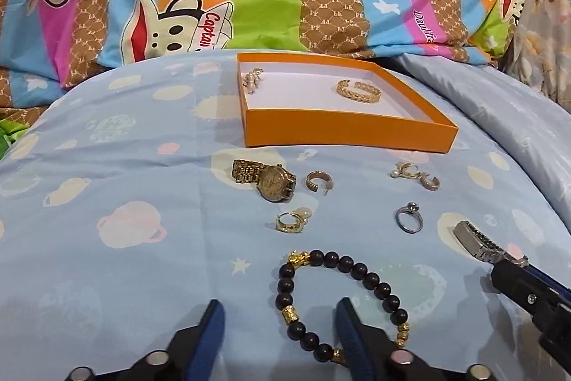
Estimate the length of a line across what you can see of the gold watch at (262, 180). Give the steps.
True size: about 2.1 cm
Opposite edges: (261, 195), (265, 164)
Size in the image = sqrt((265 - 261)^2 + (195 - 164)^2) = 31 px
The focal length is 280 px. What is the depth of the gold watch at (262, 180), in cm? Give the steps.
Depth = focal length * true size / size in the image = 280 * 2.1 / 31 = 19.0 cm
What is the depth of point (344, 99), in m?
0.300
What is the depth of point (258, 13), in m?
0.408
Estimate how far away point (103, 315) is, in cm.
11.6
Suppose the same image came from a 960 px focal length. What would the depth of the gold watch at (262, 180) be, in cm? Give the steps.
Depth = focal length * true size / size in the image = 960 * 2.1 / 31 = 65.0 cm
